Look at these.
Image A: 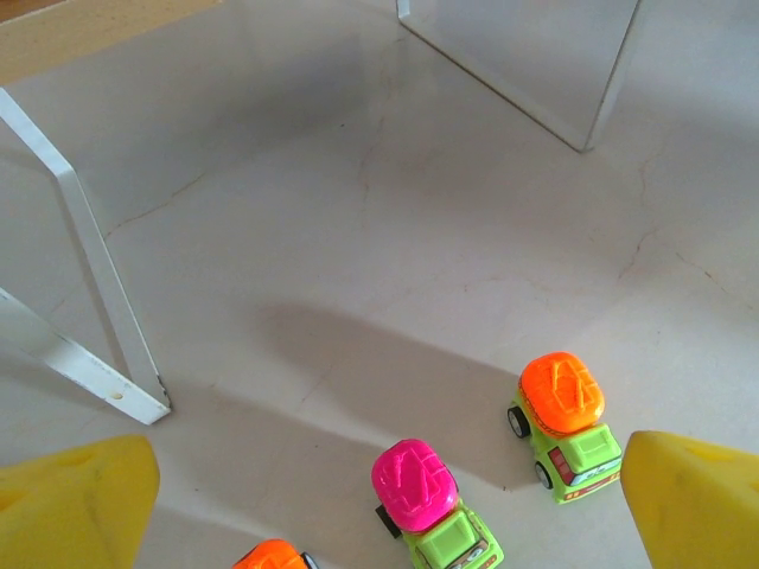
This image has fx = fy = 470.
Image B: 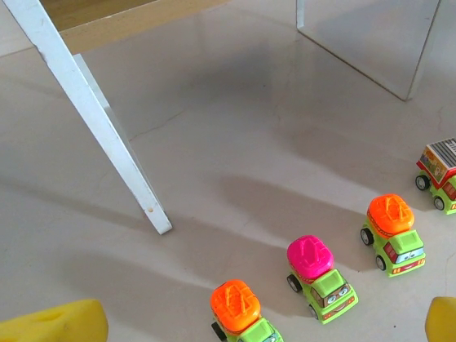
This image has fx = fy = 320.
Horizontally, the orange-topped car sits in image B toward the right.
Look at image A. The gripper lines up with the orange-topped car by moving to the right.
